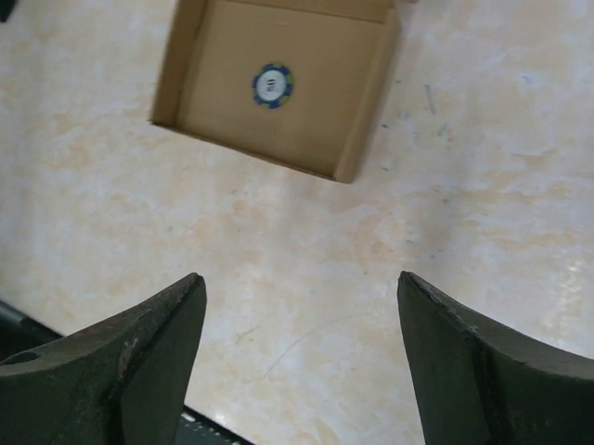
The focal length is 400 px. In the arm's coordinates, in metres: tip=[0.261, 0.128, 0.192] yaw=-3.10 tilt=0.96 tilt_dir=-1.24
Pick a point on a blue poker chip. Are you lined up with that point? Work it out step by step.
Blue poker chip: pixel (272, 83)
Spot straight below the gripper: (392, 259)
Offset right in the picture ≈ -0.105 m
Offset up in the picture ≈ 0.153 m
Picture right, in the arm's axes = (cos(yaw), sin(yaw)) = (cos(-3.10), sin(-3.10)) = (-0.999, -0.042)
Picture up, in the arm's axes = (-sin(yaw), cos(yaw)) = (0.042, -0.999)
Move = offset right × picture right + offset up × picture up = -0.105 × (-0.999, -0.042) + 0.153 × (0.042, -0.999) = (0.111, -0.148) m
New position = tip + move = (0.261, 0.128) + (0.111, -0.148) = (0.372, -0.020) m
Distance to move = √(0.111² + (-0.148)²) = 0.185 m
Lined up (within 0.02 m)? 0.185 ≥ 0.02, so no
